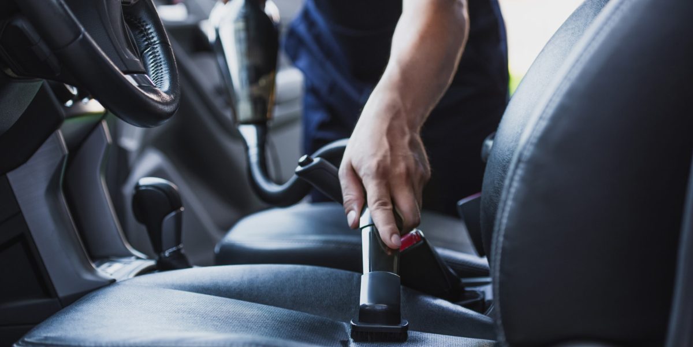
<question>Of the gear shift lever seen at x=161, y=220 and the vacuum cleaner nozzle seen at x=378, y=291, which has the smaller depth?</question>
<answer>the vacuum cleaner nozzle</answer>
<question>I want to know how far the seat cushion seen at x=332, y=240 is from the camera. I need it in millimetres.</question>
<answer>1478 millimetres</answer>
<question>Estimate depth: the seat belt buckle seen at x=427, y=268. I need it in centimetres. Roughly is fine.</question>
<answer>128 centimetres</answer>
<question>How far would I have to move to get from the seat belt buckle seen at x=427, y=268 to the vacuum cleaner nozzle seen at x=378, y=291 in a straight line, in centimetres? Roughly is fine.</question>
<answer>18 centimetres</answer>
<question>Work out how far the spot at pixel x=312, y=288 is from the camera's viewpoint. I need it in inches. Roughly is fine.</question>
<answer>49 inches</answer>
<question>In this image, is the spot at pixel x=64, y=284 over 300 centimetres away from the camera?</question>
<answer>no</answer>
